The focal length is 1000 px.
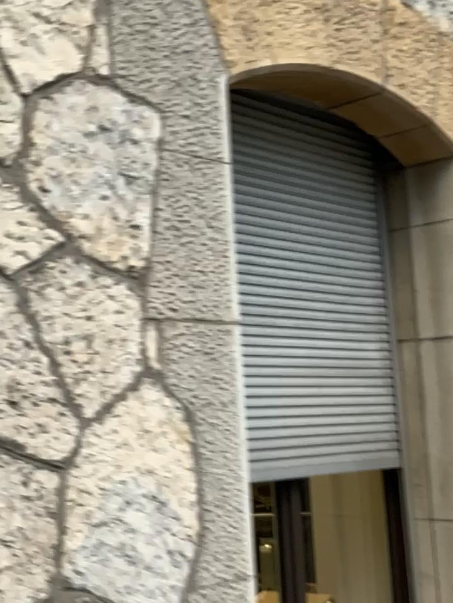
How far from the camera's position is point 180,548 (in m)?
2.46

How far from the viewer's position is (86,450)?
2.29 m

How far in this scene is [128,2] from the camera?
2577 millimetres

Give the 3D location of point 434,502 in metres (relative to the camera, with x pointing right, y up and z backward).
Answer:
(0.78, -0.75, -3.78)

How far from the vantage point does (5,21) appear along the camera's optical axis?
2.26 m

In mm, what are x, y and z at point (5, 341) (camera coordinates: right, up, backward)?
(-474, -87, -2163)

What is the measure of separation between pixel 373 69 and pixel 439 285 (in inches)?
35.4

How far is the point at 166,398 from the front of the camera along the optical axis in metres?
2.50

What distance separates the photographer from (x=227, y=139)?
3.35 meters

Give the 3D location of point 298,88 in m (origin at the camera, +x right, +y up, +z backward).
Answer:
(0.24, 0.70, -3.27)

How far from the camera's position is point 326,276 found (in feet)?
12.0

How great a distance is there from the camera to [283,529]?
11.1ft

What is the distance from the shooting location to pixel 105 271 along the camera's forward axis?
2.40 metres

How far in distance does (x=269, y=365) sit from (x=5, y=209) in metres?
1.42
